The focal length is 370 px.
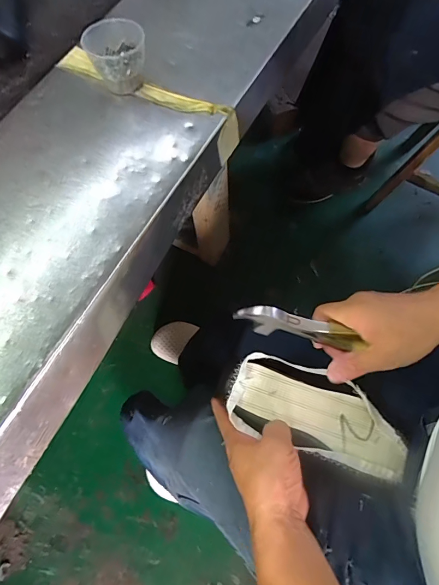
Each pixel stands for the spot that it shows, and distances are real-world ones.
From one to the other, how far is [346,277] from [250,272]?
0.925ft

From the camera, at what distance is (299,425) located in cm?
38.9

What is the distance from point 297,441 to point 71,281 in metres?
0.275

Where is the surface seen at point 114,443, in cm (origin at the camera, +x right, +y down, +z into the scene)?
(-26.8, 38.7, 94.6)

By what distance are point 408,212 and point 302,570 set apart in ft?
3.645

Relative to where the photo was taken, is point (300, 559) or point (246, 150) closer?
point (300, 559)

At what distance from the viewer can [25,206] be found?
0.368 m

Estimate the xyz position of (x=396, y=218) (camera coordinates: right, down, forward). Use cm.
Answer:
(54.9, -22.9, 114.4)

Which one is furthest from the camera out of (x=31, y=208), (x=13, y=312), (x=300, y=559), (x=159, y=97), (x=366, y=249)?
(x=366, y=249)

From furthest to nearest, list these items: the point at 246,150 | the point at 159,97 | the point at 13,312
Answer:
the point at 246,150, the point at 159,97, the point at 13,312

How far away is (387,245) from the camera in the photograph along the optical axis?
1.100 metres

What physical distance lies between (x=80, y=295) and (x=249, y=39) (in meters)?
0.365

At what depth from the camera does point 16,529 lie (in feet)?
2.876

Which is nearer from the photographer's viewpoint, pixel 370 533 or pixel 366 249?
pixel 370 533

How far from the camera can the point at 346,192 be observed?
114.8 centimetres

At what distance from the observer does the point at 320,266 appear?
1093mm

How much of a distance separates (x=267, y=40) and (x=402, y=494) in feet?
1.733

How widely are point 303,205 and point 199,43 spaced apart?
2.560 ft

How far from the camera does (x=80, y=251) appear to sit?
349 millimetres

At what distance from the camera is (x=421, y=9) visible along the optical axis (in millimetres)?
650

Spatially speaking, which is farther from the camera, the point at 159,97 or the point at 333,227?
the point at 333,227

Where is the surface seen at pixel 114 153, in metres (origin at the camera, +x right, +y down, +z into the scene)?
(-0.110, -0.146, 0.387)

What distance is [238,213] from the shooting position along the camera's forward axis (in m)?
1.158
